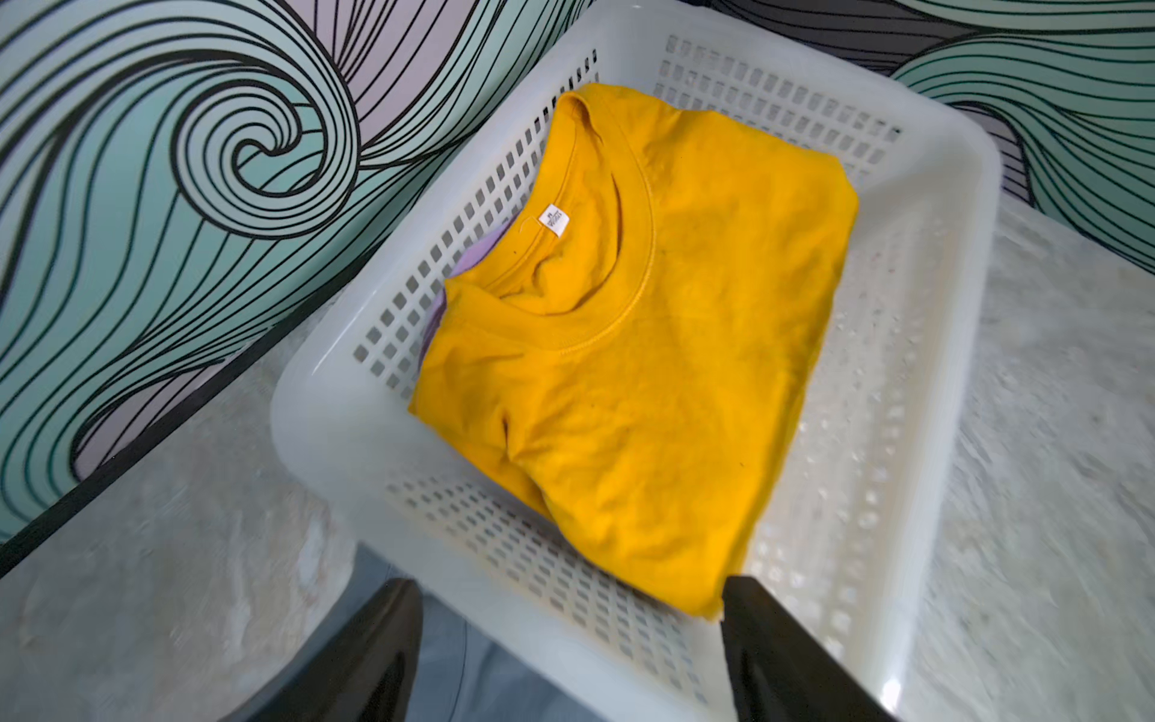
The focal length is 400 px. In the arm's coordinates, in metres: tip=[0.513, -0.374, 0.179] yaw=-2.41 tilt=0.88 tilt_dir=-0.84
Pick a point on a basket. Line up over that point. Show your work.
Basket: pixel (985, 206)
Spot straight below the gripper: (572, 571)
Offset right in the image ≈ 0.223 m
Offset up in the image ≈ 0.167 m
Image right, in the arm's axes = (cos(yaw), sin(yaw)) = (cos(-2.41), sin(-2.41)) = (-0.744, -0.668)
Image up, in the arm's axes = (-sin(yaw), cos(yaw)) = (0.668, -0.744)
Move = offset right · image right + offset up · image up = 0.223 · (-0.744, -0.668) + 0.167 · (0.668, -0.744) = (-0.054, -0.273) m
New position = tip + move = (0.513, -0.374) + (-0.054, -0.273) = (0.459, -0.647) m
Length of the move = √((-0.054)² + (-0.273)²) = 0.278 m
Lined up already (within 0.02 m)? 0.278 ≥ 0.02, so no
